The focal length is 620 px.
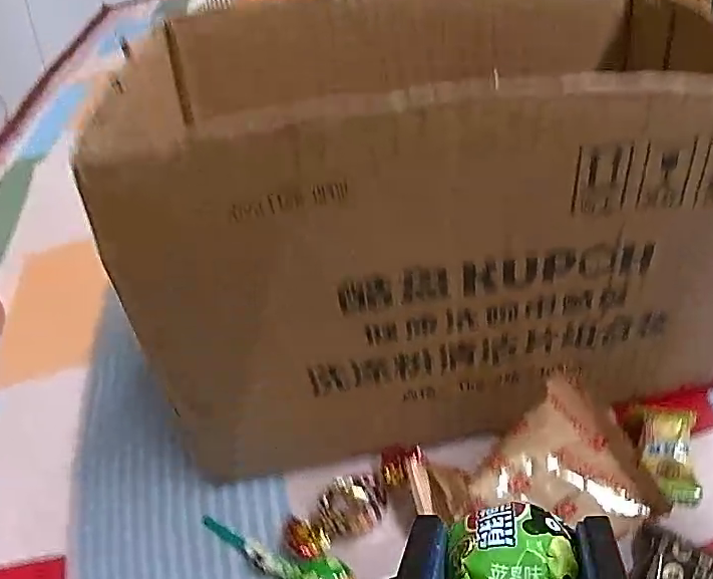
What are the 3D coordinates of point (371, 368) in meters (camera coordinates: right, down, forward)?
(0.005, 0.027, 0.210)

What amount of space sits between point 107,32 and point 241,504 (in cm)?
89.8

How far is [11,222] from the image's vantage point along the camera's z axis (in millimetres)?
455

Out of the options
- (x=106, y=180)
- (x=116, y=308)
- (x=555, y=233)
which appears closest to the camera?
(x=106, y=180)

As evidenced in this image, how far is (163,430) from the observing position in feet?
0.910

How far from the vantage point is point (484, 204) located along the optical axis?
17.0 cm

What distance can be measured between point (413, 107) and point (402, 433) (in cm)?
13.5

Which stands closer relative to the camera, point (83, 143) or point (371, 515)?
point (83, 143)

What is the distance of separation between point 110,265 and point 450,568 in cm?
12.5

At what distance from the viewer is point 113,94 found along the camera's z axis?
19.1 cm

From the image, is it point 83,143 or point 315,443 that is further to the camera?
point 315,443

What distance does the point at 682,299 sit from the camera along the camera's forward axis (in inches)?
7.99

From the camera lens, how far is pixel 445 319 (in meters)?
0.198

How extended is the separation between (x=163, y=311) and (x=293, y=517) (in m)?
0.103

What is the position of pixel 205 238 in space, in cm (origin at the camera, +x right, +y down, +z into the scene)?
(-4.2, -1.5, 16.8)

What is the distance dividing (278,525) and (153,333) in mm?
97

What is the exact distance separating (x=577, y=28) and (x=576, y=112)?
156 mm

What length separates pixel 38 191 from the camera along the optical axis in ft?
1.590

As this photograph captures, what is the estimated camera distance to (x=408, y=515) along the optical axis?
0.228 metres

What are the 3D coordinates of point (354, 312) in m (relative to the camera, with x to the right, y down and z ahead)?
(-0.001, 0.007, 0.192)

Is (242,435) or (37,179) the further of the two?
(37,179)

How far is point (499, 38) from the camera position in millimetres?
278

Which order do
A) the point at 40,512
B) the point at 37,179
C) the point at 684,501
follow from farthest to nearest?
the point at 37,179 > the point at 40,512 > the point at 684,501
